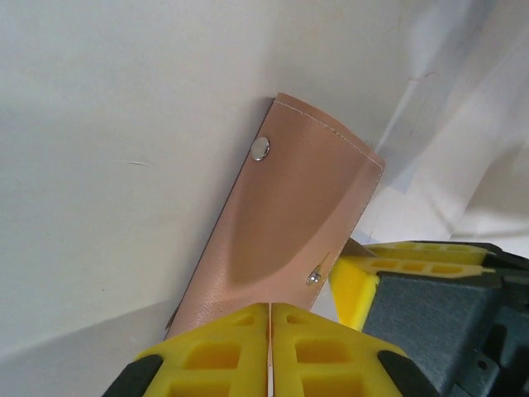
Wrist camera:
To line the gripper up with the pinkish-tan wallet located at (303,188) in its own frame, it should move 1 centimetre to the right and 3 centimetres up.
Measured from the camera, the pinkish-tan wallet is 9 centimetres away.
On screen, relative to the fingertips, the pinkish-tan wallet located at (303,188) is higher.
